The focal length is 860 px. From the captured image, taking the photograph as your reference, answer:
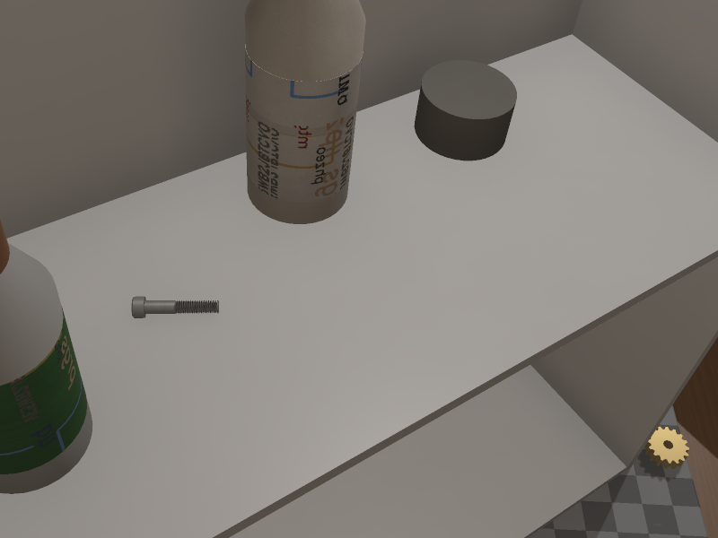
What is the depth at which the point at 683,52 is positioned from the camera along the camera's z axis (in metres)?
0.486

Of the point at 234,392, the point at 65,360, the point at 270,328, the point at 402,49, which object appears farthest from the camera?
the point at 402,49

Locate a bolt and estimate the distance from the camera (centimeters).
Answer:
(170, 307), 36.9 centimeters

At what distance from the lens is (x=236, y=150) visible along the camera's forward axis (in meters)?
0.445

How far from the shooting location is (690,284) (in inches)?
21.60

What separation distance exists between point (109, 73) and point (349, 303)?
5.68 inches

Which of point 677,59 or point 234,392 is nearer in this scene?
point 234,392

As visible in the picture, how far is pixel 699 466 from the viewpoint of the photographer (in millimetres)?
1503

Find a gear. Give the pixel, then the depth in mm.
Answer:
[672, 449], 691 mm

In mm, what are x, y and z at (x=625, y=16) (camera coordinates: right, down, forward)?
(158, -150, 511)

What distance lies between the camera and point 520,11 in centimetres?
50.4

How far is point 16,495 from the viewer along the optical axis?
31.5 centimetres

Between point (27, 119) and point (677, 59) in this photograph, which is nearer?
point (27, 119)

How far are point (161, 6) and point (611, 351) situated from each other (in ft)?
1.394

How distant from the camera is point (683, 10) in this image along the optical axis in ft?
1.560

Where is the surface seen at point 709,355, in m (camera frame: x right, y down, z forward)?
(0.681, 0.168, 1.670)

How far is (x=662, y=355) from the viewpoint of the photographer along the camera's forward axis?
595mm

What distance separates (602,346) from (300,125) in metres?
0.364

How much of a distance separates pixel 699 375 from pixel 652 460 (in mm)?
1031

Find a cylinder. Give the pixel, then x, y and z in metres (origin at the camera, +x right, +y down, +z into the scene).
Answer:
(464, 109), at (0.054, -0.082, 0.444)
